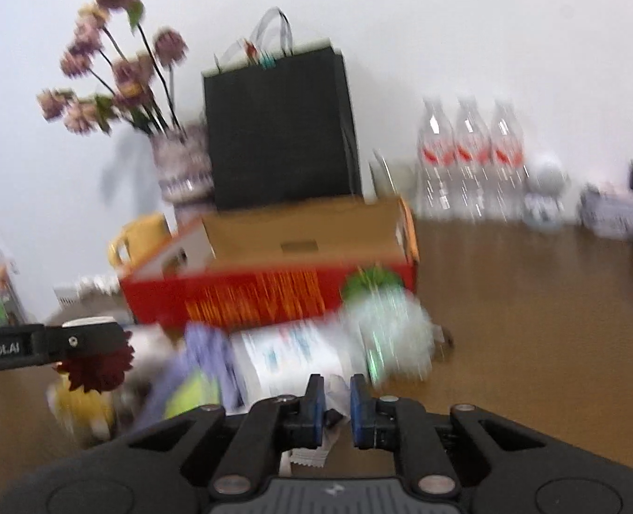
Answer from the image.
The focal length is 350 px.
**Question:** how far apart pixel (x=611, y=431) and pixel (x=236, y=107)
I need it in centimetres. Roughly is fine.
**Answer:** 66 centimeters

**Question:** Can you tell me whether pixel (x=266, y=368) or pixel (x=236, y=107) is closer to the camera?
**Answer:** pixel (x=266, y=368)

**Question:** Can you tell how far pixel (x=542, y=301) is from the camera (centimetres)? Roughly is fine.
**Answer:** 32 centimeters

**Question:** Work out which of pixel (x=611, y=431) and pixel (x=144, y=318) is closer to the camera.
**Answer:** pixel (x=611, y=431)

